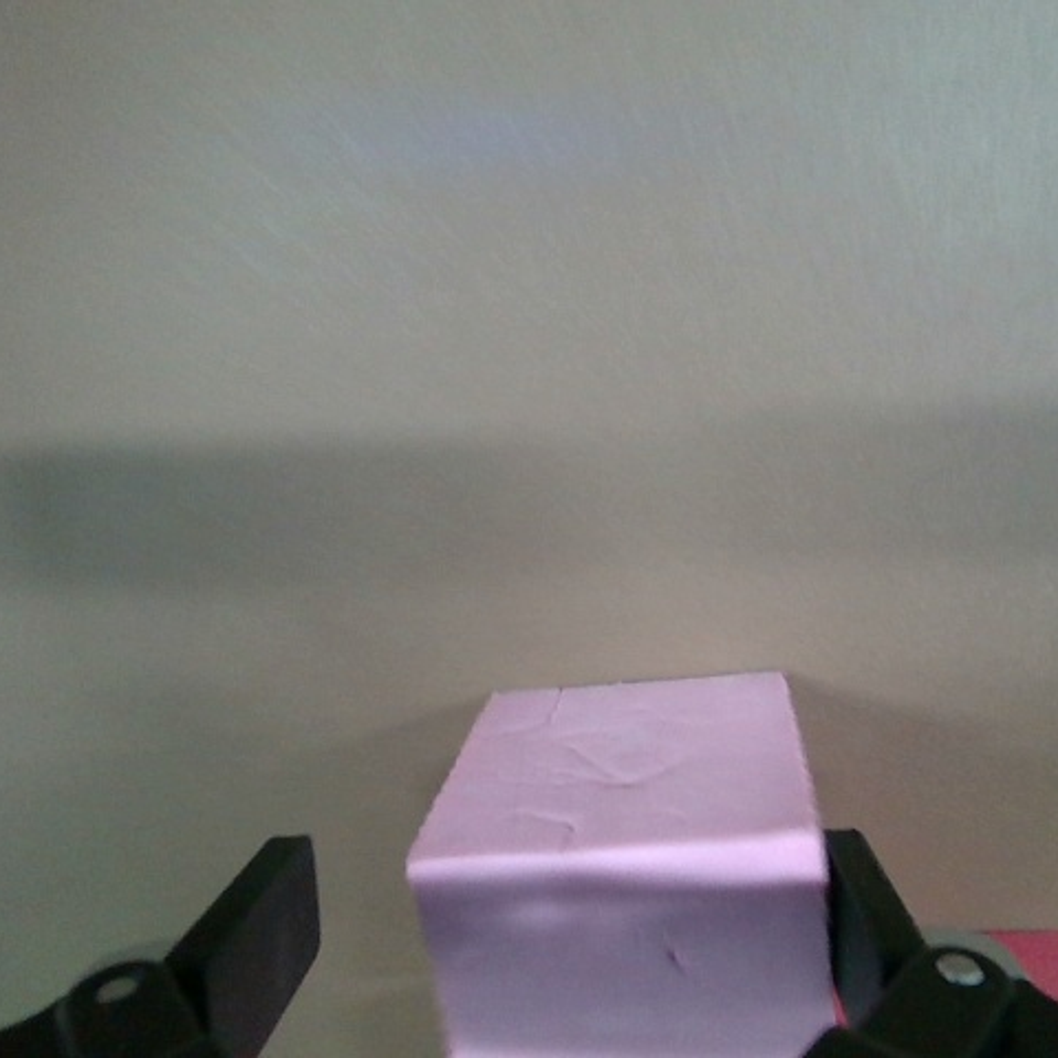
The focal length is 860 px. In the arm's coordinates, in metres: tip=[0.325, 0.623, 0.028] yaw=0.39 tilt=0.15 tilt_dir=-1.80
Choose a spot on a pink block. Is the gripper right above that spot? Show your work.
Pink block: at (618, 865)
Spot straight below the gripper: (570, 843)
Gap right in the image ~ 0.013 m
Gap up in the image ~ 0.015 m, after correcting for the viewing angle (in raw pixels, the point is below the landing spot)
Image right, in the arm's axes = (cos(yaw), sin(yaw)) = (cos(0.39), sin(0.39)) = (0.925, 0.380)
Image up, in the arm's axes = (-sin(yaw), cos(yaw)) = (-0.380, 0.925)
Move = gap right * image right + gap up * image up = 0.013 * (0.925, 0.380) + 0.015 * (-0.380, 0.925) = (0.006, 0.019) m
Goal = tip + move = (0.325, 0.623) + (0.006, 0.019) = (0.331, 0.642) m
Distance to move = sqrt(0.006**2 + 0.019**2) = 0.01992 m
Lined up (within 0.02 m)? 0.01992 < 0.02, so yes
